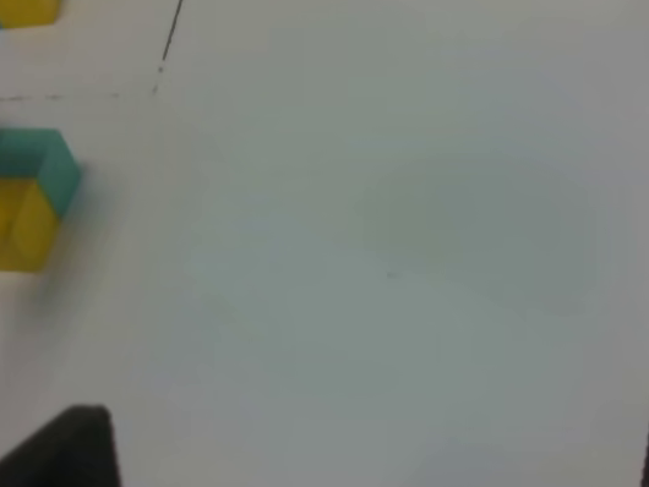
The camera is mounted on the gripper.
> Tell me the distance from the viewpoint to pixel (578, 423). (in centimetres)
Estimated at 29.4 centimetres.
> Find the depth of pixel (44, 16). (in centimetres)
The depth is 48.7 centimetres.
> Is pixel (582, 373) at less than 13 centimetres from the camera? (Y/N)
N
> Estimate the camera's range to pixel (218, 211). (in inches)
Pixel (218, 211) sits about 15.1 inches away.
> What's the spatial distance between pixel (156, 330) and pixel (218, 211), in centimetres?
Approximately 7.4 centimetres.
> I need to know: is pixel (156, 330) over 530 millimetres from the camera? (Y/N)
N
